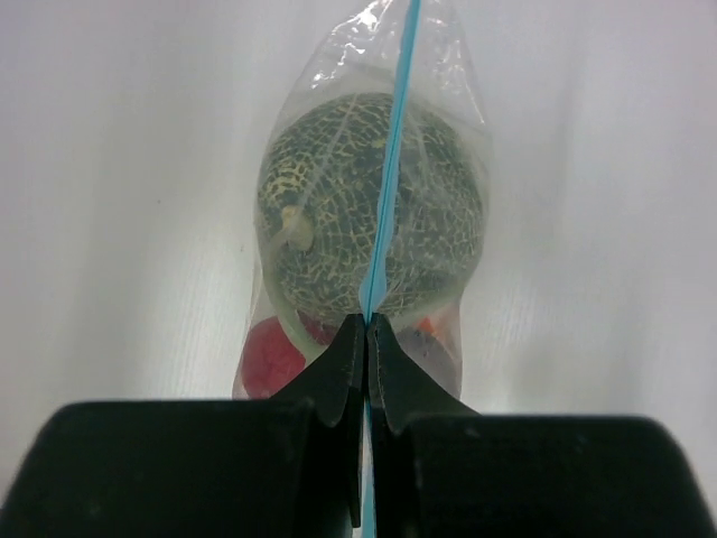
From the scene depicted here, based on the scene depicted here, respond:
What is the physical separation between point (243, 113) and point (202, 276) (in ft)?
0.482

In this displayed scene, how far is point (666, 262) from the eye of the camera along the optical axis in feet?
1.201

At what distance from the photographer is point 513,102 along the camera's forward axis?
1.213 ft

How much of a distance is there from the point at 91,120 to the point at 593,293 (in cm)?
46.5

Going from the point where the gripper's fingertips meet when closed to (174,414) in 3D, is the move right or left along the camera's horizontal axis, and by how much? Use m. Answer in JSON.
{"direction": "left", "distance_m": 0.016}

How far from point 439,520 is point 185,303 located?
0.392 meters

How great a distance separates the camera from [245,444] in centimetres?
3.3

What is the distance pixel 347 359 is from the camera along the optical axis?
10.2cm

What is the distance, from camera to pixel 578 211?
14.52 inches

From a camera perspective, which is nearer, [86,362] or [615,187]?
[615,187]

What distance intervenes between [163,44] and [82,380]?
0.310 metres

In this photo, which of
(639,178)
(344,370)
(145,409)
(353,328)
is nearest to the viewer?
(145,409)

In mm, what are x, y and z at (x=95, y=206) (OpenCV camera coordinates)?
(-240, -56, 388)

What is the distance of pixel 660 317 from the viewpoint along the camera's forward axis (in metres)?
0.367

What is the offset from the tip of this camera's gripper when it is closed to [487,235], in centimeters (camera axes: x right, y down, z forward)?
(10.4, -4.8, 22.4)

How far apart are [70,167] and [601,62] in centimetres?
47.2

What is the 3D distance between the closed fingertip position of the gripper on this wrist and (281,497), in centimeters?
11.6

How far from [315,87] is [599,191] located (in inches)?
10.14

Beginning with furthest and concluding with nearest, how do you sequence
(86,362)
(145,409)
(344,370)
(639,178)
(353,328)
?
(86,362) > (639,178) > (353,328) > (344,370) > (145,409)

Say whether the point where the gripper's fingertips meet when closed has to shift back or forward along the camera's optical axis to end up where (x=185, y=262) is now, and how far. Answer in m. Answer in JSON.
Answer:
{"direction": "forward", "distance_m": 0.236}

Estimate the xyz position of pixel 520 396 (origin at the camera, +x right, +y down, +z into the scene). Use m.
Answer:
(0.134, 0.108, 0.374)

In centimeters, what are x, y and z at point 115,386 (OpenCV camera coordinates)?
(-22.4, 10.5, 39.1)

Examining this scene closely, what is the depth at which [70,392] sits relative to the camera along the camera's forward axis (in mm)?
393

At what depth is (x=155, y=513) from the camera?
0.097ft

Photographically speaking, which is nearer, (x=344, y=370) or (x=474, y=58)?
(x=344, y=370)

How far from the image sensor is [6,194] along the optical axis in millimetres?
392

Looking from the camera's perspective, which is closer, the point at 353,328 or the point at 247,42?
the point at 353,328
